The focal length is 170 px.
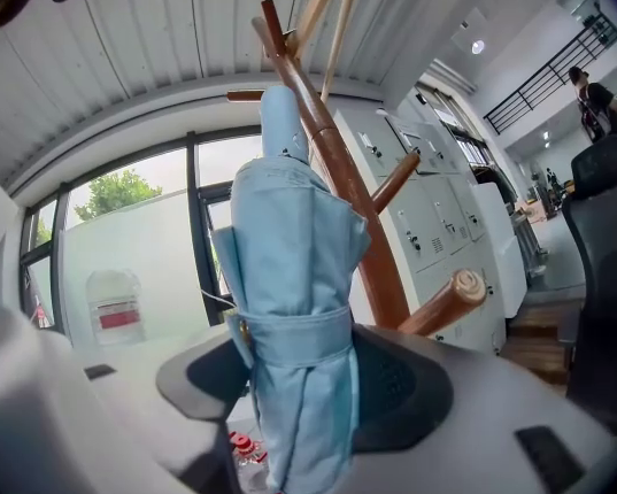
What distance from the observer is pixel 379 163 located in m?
0.743

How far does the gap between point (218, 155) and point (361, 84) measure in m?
1.791

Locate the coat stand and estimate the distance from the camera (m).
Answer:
(379, 265), 0.140 m

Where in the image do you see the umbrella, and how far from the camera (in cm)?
[291,317], 6.5 cm

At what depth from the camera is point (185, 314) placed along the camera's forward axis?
1.047 meters

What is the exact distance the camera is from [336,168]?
0.492ft

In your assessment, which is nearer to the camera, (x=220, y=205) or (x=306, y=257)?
(x=306, y=257)

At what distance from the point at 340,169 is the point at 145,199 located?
5.713ft

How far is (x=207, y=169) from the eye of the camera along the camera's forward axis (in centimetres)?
131.1

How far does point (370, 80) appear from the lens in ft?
4.941

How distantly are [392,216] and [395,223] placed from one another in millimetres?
33

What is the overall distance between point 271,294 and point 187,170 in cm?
159.7

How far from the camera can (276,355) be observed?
0.067m

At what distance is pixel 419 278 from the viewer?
0.670m

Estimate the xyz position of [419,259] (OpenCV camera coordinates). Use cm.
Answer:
(48.4, 5.7, 68.8)

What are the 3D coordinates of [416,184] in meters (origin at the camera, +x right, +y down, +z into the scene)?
(0.556, -0.313, 0.781)

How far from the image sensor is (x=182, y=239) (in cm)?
113.8

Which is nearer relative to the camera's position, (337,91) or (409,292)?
(409,292)

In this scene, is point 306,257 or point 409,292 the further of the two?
point 409,292
